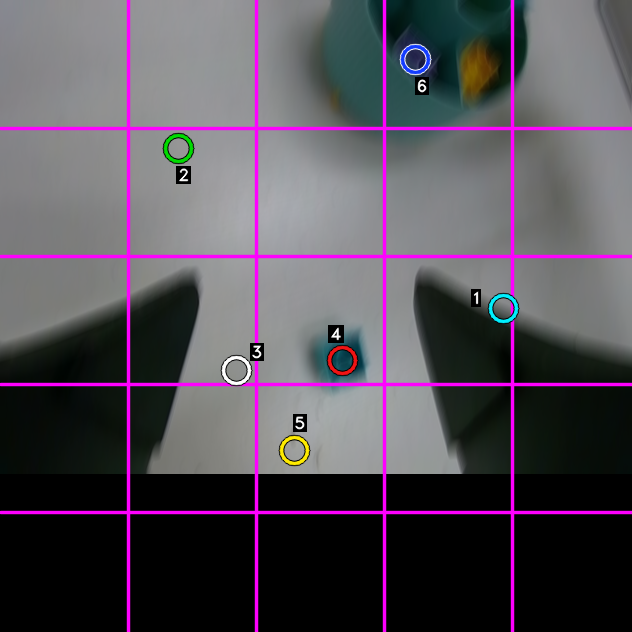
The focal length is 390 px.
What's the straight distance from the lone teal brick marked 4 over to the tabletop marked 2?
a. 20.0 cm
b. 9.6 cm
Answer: a
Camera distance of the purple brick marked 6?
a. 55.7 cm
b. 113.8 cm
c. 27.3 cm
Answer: c
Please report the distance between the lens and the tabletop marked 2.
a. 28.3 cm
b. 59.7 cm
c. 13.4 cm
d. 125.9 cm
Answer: a
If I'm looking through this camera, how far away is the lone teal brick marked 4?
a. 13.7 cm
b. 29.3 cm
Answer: b
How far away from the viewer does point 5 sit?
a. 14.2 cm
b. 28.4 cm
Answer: b
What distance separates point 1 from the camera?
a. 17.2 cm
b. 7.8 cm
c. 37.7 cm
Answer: c
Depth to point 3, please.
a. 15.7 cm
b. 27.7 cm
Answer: b
